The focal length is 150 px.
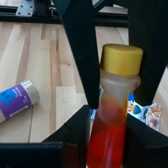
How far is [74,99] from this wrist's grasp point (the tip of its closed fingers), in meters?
0.22

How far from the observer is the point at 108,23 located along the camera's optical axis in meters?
0.55

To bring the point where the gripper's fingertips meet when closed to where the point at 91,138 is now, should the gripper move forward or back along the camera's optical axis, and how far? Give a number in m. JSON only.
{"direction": "back", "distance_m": 0.033}

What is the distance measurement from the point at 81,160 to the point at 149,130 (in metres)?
0.03

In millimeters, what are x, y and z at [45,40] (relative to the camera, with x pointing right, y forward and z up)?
(-113, 451, 130)

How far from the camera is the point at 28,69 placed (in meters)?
0.36

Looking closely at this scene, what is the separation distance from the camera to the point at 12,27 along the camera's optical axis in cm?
47.2

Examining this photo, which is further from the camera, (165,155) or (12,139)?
(12,139)

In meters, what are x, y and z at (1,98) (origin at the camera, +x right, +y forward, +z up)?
(-0.136, 0.251, -0.024)

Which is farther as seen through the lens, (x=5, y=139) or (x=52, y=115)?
(x=52, y=115)

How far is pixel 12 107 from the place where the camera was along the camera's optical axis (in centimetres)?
25.6

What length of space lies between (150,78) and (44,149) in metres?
0.05

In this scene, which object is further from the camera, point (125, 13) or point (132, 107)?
point (125, 13)

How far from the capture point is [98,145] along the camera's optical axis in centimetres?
7.3

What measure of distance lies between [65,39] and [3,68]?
0.20m

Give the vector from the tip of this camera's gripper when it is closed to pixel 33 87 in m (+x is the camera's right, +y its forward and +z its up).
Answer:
(-0.104, 0.168, 0.013)

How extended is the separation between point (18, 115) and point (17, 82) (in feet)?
0.28

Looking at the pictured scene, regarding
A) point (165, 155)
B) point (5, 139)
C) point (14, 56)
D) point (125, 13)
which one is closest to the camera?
point (165, 155)

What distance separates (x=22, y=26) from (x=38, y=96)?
0.31 m

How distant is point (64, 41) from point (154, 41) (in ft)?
1.40

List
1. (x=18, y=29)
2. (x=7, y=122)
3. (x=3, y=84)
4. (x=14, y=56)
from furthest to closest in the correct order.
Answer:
(x=18, y=29)
(x=14, y=56)
(x=3, y=84)
(x=7, y=122)

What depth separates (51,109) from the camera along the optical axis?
30.1 centimetres

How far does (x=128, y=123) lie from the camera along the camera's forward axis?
76mm

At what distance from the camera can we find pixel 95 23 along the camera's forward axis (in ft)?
1.76

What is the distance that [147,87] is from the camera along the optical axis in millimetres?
60

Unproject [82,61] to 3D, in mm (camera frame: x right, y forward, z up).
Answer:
(-1, 56, 8)

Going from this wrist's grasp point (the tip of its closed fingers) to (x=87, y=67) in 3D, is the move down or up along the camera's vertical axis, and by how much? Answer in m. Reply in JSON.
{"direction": "up", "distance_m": 0.026}
